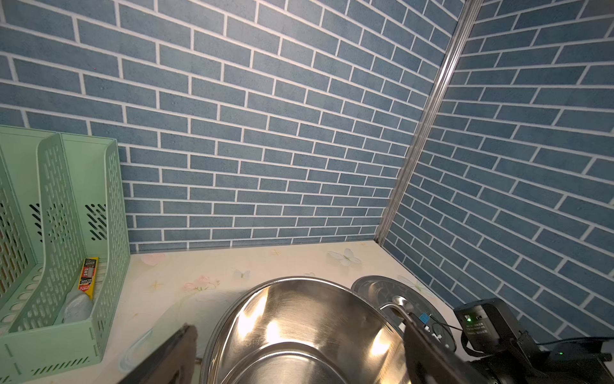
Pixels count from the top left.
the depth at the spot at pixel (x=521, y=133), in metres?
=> 0.565 metres.
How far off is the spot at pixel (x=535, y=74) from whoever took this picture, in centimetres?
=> 54.5 centimetres.
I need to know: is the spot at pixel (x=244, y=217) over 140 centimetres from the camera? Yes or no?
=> No.
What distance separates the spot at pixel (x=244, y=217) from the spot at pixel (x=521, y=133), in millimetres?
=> 791 millimetres.
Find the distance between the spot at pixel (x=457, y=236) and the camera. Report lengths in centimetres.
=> 69.1 centimetres.
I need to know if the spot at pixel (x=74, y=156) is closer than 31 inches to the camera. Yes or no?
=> Yes.
